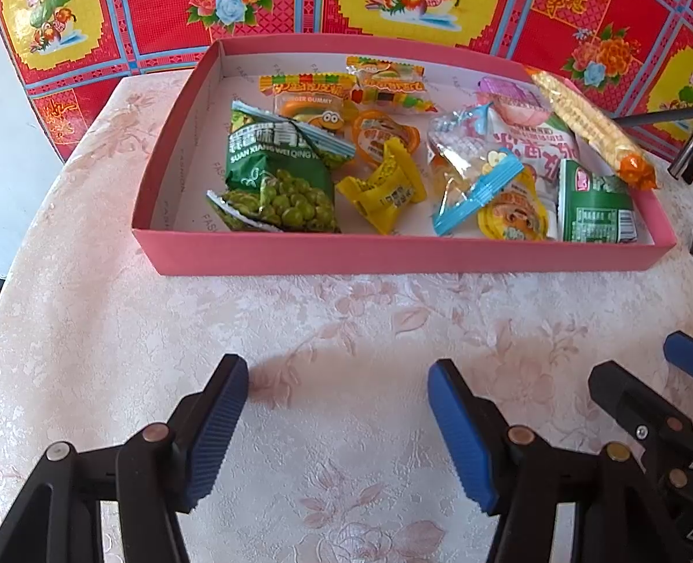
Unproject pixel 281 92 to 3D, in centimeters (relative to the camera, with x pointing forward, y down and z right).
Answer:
(15.5, -9.3, -3.2)

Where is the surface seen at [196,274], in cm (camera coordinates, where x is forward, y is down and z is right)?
(13.5, -0.2, -6.1)

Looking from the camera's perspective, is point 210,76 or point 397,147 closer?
point 397,147

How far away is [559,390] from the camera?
128 mm

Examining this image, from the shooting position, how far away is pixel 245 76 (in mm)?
210

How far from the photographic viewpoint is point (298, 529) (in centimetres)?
9.7

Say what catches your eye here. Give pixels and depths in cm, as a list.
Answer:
- pink box (409, 256): 13.0 cm
- green pea bag (281, 178): 12.3 cm
- yellow candy (386, 189): 13.9 cm

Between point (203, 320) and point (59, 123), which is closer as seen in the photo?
point (203, 320)

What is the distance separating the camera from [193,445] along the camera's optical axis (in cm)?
7.1

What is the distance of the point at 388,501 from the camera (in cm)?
10.4

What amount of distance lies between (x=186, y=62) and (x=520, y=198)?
0.254 metres

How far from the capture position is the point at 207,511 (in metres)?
0.095

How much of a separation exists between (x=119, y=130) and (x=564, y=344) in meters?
0.277

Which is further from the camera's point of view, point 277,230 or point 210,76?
point 210,76

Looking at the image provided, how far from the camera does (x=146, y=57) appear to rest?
0.677 ft

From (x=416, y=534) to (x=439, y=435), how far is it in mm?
38

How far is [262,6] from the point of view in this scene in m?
0.184

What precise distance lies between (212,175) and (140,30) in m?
0.164
